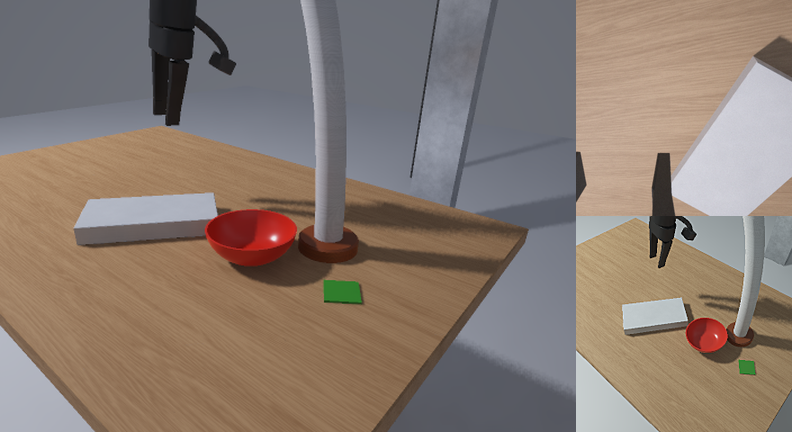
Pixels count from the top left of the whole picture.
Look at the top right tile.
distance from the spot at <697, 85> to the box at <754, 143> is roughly 9 centimeters
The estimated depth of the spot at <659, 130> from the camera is 27 centimeters.
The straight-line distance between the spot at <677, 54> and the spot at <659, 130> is 11 centimeters.
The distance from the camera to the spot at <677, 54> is 23 centimeters.
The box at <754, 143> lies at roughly 23 centimeters from the camera.
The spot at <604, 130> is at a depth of 29 centimeters.
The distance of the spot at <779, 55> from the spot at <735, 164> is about 13 centimeters.
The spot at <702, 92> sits 24 centimeters from the camera.
